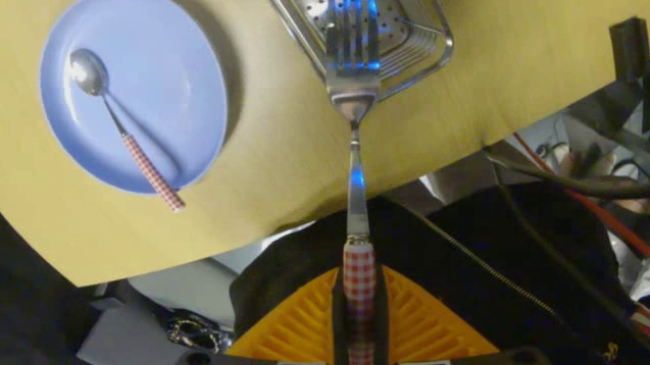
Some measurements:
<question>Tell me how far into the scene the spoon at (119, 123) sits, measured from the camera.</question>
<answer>0.269 metres</answer>
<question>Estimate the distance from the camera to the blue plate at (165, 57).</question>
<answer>0.242 metres</answer>
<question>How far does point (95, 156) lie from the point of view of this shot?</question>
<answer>0.284 metres</answer>
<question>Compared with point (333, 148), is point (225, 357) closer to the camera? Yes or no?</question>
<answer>yes</answer>
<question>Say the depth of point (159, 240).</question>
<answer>0.368 metres</answer>
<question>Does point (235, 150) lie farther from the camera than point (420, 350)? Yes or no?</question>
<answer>yes</answer>
